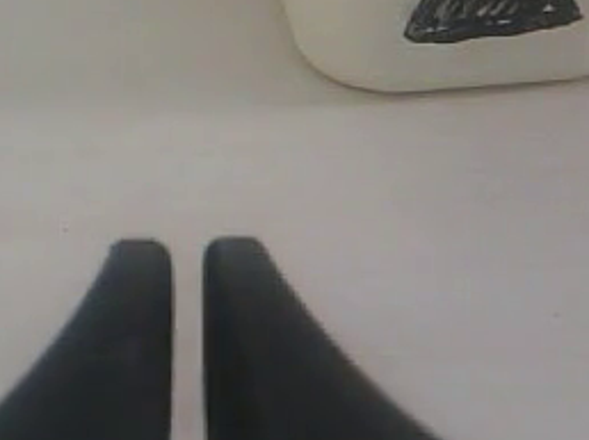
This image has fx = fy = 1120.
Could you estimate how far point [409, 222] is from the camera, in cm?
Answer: 42.1 centimeters
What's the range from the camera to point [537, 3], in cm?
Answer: 45.9 centimeters
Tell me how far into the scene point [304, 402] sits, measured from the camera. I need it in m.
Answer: 0.084 meters
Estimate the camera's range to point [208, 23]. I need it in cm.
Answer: 53.9 centimeters
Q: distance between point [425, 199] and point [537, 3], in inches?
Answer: 3.8 inches
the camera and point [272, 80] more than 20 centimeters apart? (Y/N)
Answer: Y
